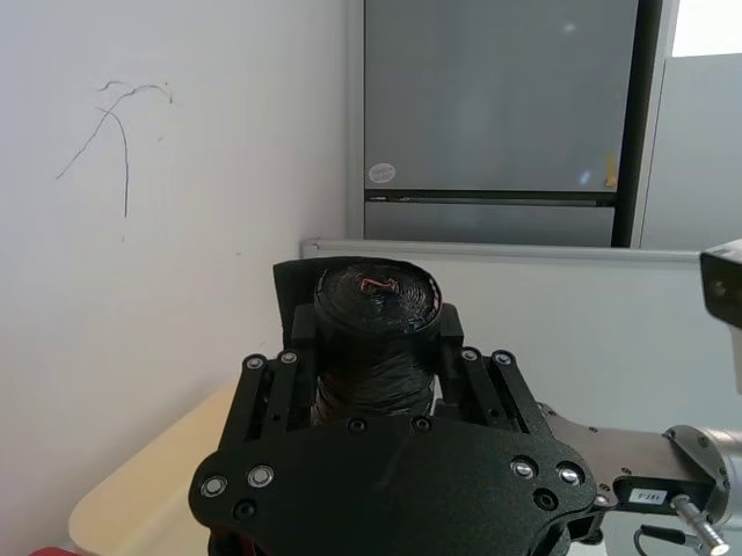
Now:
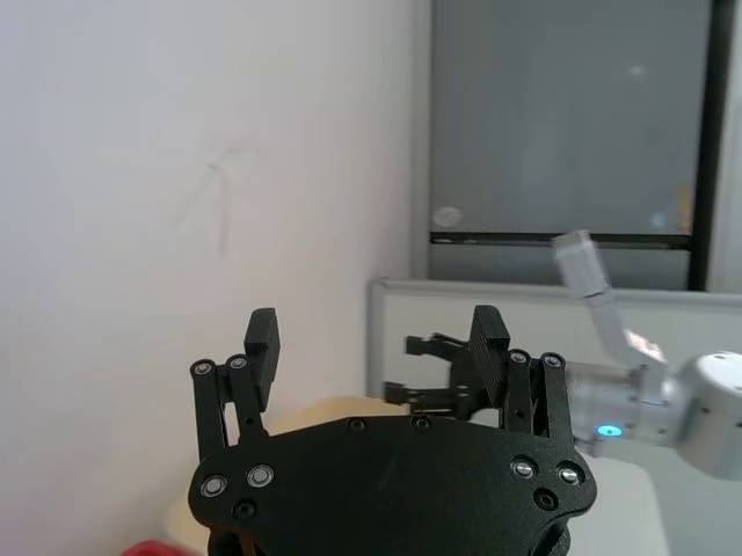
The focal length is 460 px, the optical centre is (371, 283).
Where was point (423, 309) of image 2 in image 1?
hidden
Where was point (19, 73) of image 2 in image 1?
out of view
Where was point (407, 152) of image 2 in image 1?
[339, 103]
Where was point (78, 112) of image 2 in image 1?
out of view
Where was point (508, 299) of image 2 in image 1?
[447, 259]
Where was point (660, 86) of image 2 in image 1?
[593, 40]
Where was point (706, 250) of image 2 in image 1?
[633, 207]
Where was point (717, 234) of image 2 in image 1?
[640, 192]
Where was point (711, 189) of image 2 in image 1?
[636, 147]
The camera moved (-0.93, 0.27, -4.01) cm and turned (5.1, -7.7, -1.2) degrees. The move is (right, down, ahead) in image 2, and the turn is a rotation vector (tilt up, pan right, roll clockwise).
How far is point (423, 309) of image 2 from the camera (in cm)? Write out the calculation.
Match in image 1: hidden, so can't triangulate
Estimated depth ≈ 92.0 cm
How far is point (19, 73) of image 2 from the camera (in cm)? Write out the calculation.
Match in image 1: out of view, so can't triangulate
Estimated depth ≈ 35.5 cm
